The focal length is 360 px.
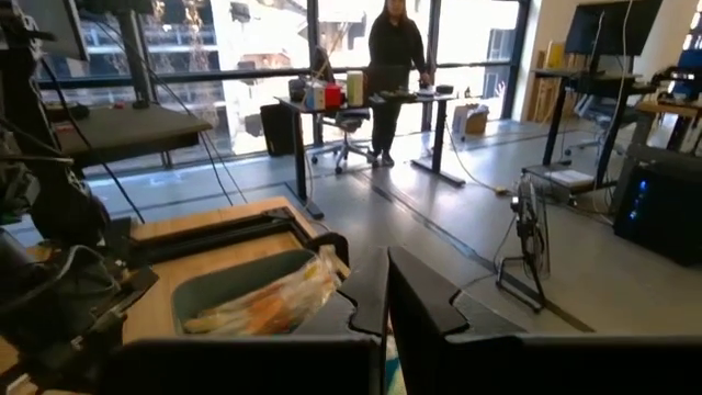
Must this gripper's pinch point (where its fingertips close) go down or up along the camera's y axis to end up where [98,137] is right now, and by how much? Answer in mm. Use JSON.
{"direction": "up", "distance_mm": 173}

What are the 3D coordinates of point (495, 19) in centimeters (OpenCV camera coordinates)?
(185.7, -240.7, 476.3)

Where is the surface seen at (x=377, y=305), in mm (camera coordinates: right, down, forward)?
(4, 21, 67)

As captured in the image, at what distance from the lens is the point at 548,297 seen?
1.836 metres

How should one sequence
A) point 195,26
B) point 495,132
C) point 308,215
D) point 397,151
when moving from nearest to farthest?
point 308,215
point 195,26
point 397,151
point 495,132

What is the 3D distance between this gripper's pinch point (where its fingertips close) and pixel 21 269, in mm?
366

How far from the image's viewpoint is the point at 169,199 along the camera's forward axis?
112.15 inches

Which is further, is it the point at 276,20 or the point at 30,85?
the point at 276,20

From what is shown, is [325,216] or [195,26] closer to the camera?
[325,216]

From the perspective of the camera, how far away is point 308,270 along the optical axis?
1.616ft

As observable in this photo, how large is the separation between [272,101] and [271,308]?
345.2cm

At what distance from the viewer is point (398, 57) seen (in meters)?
2.829

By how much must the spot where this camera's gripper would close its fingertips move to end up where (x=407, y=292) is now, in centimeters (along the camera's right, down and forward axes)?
(0.0, 0.2, -3.2)

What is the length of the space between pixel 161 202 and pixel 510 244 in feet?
8.533

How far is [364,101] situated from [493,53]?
3.354 meters

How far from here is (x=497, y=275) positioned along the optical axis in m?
2.007

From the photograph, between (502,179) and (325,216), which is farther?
(502,179)

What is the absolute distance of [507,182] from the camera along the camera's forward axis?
10.591 ft

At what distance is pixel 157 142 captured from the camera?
97.6 centimetres

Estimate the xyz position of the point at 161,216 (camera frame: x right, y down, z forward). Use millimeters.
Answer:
(-1435, 145, 2573)

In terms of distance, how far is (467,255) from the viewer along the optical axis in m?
2.192

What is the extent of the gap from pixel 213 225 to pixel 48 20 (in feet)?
2.204

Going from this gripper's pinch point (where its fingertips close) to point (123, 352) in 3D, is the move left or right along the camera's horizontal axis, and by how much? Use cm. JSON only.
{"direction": "left", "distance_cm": 3.3}

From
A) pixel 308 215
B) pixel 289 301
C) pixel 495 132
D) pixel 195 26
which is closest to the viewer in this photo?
pixel 289 301

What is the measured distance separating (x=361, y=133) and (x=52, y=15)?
3.295 m

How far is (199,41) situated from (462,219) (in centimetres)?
280.6

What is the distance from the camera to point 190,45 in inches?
125.95
